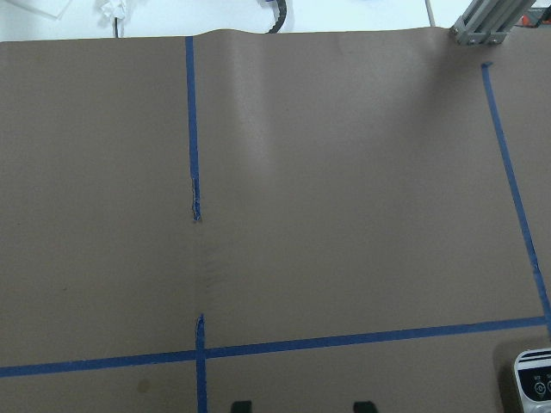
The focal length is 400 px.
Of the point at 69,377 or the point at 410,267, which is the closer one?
the point at 69,377

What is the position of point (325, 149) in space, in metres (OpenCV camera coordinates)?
(0.063, -0.075, 0.504)

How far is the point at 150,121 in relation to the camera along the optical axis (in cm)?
49.8

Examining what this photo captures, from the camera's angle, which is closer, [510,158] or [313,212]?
[313,212]

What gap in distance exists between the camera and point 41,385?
41.0 centimetres

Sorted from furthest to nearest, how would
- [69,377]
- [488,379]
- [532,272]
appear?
[532,272], [488,379], [69,377]

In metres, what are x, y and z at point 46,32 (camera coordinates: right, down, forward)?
(-0.364, -0.281, 0.634)

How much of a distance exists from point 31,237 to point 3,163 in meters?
0.10

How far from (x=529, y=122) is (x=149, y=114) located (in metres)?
0.50

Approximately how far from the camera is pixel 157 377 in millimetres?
420

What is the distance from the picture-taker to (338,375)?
0.43 m

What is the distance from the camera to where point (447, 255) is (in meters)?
0.48

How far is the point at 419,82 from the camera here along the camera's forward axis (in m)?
0.54

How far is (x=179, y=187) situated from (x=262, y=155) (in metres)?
0.11

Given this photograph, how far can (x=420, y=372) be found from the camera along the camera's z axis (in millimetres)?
439

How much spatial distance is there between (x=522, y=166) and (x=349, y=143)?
0.23m

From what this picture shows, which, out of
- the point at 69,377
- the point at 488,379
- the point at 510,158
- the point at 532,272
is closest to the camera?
the point at 69,377

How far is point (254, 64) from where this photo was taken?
530 mm

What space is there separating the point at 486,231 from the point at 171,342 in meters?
0.39

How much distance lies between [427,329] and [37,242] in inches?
17.72

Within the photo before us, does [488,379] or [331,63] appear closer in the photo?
[488,379]

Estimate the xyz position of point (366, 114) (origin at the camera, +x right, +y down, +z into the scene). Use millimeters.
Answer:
(118, -122, 521)

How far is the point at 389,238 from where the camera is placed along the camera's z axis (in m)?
0.48
